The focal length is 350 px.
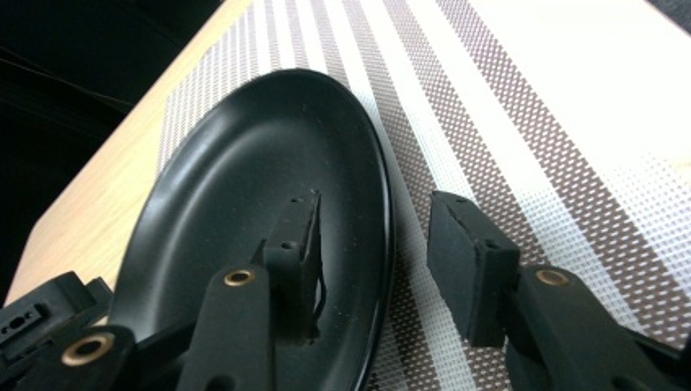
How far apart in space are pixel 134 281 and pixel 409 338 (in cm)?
18.6

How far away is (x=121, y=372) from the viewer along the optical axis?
0.173 feet

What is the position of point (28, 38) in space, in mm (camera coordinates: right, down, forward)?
(-1215, -610, 1356)

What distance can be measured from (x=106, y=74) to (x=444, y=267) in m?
1.86

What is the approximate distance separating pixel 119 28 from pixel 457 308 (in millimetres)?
1918

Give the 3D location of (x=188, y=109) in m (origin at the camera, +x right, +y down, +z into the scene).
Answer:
(-0.149, -0.083, 0.338)

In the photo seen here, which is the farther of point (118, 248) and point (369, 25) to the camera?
point (118, 248)

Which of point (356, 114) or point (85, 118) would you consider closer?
point (356, 114)

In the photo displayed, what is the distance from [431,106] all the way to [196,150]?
0.536ft

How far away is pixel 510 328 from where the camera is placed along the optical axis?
0.07m

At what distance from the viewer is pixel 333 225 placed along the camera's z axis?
0.501ft

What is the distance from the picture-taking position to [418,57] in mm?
169

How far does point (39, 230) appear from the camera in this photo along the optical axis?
583 millimetres

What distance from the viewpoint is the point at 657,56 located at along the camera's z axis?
10.6 cm

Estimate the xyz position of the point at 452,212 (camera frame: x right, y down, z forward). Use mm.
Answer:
(27, 4, 87)

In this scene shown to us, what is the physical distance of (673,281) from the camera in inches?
3.47

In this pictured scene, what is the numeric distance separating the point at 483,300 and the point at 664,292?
0.05 meters

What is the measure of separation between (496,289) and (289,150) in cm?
14.3

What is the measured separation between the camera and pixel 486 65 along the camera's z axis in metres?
0.14

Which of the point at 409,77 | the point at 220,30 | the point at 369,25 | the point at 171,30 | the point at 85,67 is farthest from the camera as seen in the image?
the point at 171,30

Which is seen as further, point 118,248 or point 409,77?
point 118,248

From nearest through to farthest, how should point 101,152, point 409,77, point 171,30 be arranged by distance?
point 409,77 → point 101,152 → point 171,30

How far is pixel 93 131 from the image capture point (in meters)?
1.52
